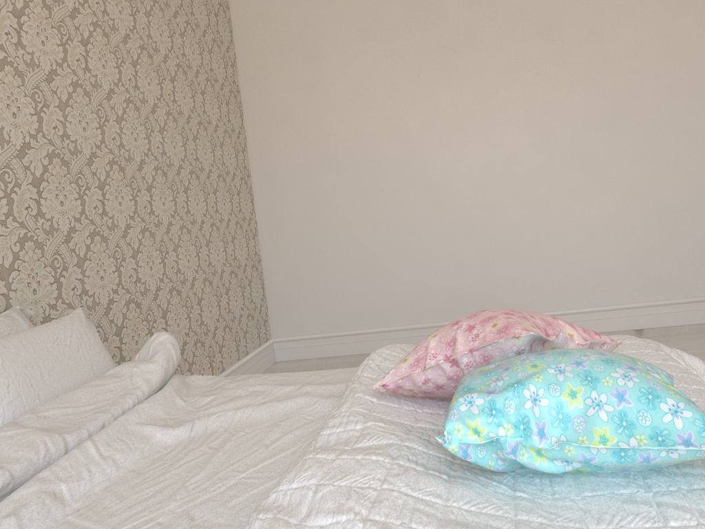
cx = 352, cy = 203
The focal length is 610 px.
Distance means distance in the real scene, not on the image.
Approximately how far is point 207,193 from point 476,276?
1.75 m

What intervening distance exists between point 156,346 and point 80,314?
29cm

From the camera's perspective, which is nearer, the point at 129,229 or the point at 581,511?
the point at 581,511

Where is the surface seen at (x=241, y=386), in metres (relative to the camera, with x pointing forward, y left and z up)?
(1.55, 0.28, -0.47)

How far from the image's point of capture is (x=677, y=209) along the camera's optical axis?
12.0ft

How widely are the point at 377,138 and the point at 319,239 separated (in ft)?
2.53

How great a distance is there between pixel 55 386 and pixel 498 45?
10.6 ft

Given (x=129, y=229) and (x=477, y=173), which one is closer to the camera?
(x=129, y=229)

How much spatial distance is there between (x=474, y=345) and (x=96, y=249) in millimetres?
1724

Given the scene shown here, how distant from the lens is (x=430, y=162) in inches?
154

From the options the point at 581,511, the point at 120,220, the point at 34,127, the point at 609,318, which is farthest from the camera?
the point at 609,318

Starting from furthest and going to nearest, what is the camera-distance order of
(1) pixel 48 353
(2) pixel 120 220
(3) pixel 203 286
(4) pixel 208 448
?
(3) pixel 203 286 > (2) pixel 120 220 > (1) pixel 48 353 > (4) pixel 208 448

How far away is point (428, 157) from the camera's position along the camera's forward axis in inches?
155

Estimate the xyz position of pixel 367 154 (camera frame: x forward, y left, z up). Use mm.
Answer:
(3998, -97, 320)

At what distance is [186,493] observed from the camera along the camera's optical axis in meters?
0.97

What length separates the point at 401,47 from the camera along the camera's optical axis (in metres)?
3.96

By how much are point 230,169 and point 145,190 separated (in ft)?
3.51

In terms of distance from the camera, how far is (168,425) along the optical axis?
1.29m

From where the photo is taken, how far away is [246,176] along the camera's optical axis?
4.06m

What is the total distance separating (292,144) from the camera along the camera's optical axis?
409cm

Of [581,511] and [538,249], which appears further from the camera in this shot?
[538,249]

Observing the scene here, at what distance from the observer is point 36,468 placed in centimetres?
108

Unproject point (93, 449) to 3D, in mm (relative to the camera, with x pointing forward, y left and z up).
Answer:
(1117, 477, -452)
